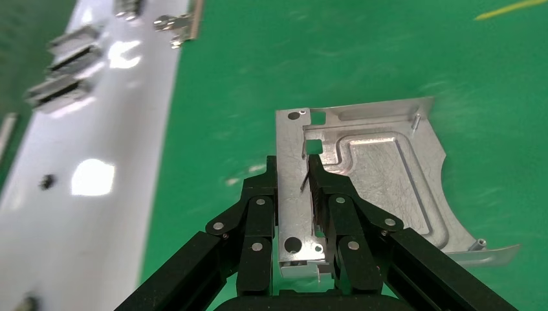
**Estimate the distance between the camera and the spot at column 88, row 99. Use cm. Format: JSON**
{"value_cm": 62.2}

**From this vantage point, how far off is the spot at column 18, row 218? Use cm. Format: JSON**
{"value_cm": 55.6}

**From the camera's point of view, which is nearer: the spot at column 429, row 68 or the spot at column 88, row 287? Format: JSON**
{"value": "spot at column 429, row 68"}

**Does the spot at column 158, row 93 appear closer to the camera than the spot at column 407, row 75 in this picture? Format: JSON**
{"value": false}

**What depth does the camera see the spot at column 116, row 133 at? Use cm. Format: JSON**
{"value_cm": 55.6}

